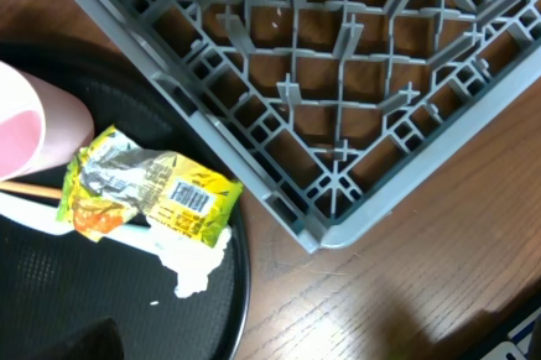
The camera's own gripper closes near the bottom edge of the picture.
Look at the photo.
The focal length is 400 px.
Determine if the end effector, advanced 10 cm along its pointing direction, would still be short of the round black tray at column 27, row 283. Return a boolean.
True
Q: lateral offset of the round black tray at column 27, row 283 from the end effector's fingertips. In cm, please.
left 25.4
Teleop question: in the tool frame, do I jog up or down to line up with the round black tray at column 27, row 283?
down
